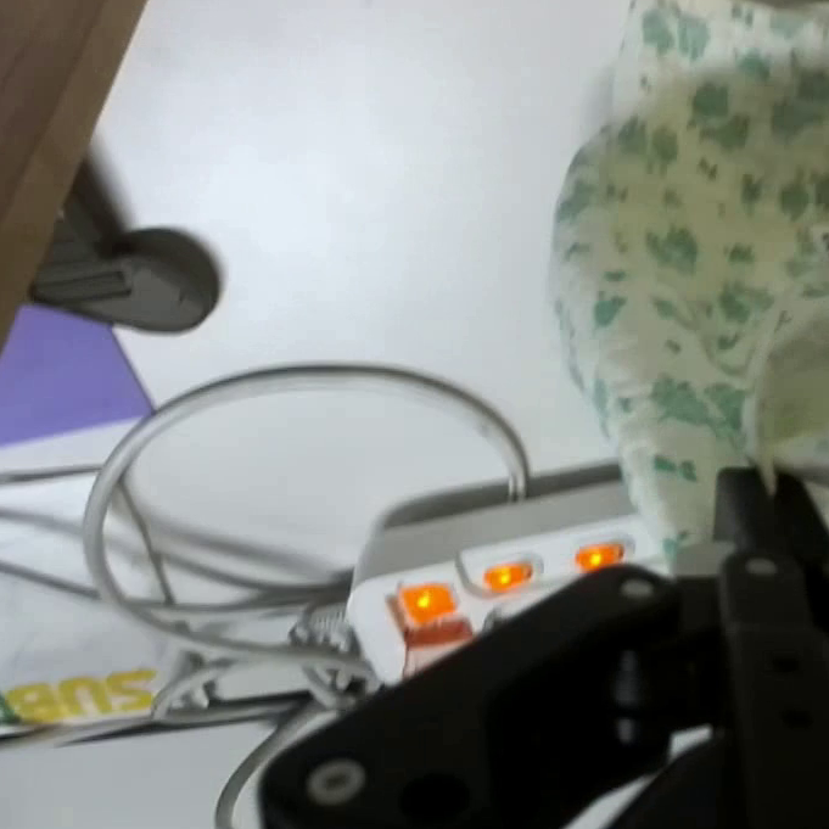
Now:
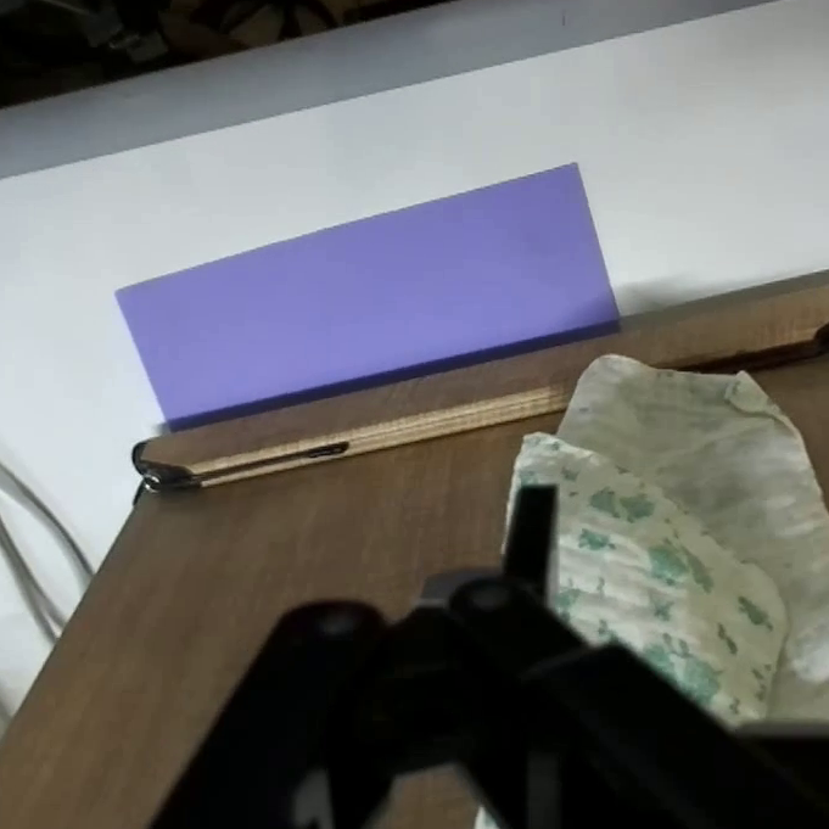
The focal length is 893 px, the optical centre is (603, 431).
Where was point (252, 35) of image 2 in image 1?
out of view
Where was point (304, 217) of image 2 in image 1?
out of view
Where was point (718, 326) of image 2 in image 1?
out of view
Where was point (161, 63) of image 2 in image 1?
out of view
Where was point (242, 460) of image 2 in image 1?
out of view
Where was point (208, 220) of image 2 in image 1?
out of view
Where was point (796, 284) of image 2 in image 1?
out of view
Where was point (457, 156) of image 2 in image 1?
out of view
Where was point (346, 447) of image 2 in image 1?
out of view
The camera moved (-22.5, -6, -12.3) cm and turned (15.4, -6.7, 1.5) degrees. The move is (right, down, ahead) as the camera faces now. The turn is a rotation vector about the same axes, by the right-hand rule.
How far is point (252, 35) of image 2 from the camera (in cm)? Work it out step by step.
Match in image 1: out of view, so can't triangulate
Estimated depth ~ 52.3 cm
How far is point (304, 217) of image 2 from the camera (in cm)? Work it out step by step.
Match in image 1: out of view, so can't triangulate
Estimated depth ~ 47.1 cm
